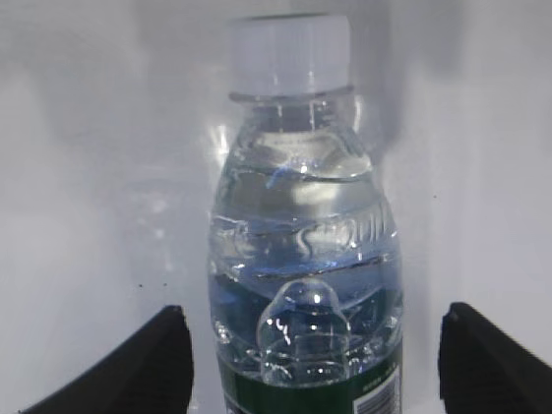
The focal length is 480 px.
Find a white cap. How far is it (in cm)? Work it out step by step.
Pixel: (296, 54)
Opposite edges: (232, 58), (350, 53)
Size in pixels = √((350 - 232)² + (58 - 53)²) = 118 px
True size ≈ 3.8 cm
Distance from the camera = focal length · true size / size in pixels = 480 · 3.8 / 118 = 15.5 cm
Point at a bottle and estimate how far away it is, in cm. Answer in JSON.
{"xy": [305, 269], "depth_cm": 12.9}
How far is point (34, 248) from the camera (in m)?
0.181
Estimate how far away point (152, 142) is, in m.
0.166
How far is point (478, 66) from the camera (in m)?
0.159
